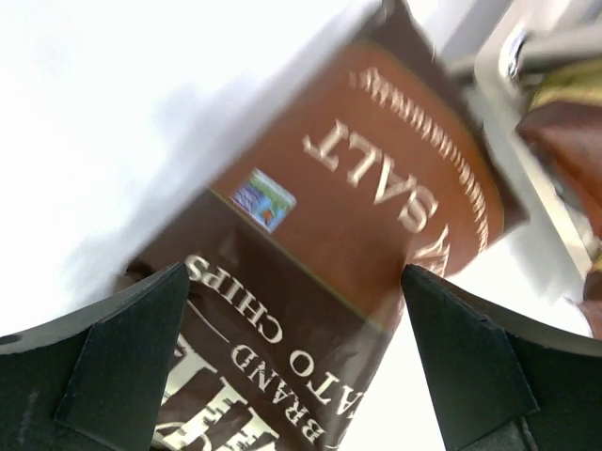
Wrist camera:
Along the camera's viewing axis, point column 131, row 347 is ten centimetres out.
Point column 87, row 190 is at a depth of seventeen centimetres.
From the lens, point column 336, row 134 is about fifteen centimetres away.
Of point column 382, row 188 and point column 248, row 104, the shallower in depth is point column 382, row 188.
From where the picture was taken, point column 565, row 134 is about sixteen centimetres away.
